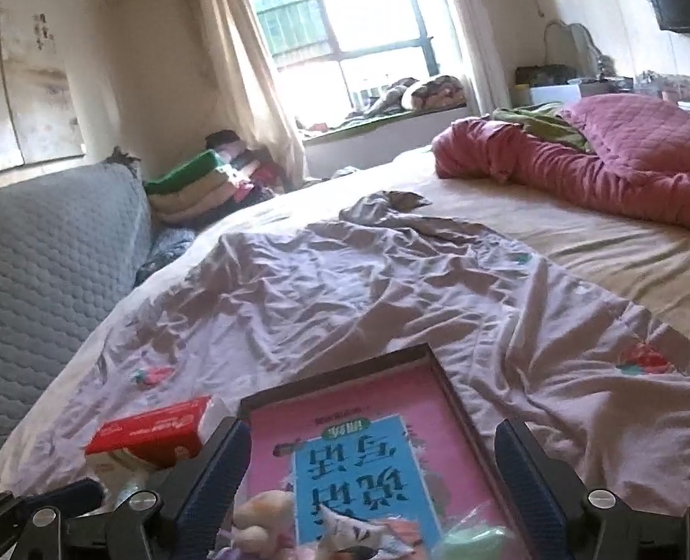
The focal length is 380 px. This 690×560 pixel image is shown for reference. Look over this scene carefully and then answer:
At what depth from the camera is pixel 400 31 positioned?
3.136 metres

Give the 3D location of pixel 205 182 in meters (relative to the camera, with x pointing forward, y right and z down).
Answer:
(1.863, -0.729, -0.515)

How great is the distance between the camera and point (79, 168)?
56.37 inches

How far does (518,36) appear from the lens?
2.510 m

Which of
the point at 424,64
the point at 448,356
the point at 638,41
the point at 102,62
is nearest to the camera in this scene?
the point at 448,356

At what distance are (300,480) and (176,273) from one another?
1041 mm

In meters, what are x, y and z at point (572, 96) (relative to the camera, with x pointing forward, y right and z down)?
(2.020, 1.474, -1.285)

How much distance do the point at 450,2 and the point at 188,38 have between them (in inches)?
79.61

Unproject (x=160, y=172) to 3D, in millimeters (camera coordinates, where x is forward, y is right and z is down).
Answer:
(2529, -1371, -819)

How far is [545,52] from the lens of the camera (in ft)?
8.352

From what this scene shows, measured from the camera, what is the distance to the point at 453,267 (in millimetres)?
587

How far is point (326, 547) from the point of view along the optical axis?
0.620 ft

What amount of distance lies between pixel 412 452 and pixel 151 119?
304.2 centimetres

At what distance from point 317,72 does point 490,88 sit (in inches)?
62.56

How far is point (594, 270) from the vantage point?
47.3 cm

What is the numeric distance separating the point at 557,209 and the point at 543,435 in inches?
24.77

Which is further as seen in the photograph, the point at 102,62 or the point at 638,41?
the point at 102,62

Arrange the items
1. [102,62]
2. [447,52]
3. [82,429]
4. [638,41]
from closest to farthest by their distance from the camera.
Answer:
[82,429]
[638,41]
[102,62]
[447,52]

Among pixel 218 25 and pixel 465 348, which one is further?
pixel 218 25

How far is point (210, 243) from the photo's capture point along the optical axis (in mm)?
1429

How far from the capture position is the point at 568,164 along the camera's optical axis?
75.0 centimetres

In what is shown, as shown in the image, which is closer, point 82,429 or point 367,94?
point 82,429

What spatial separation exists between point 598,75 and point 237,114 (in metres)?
2.654
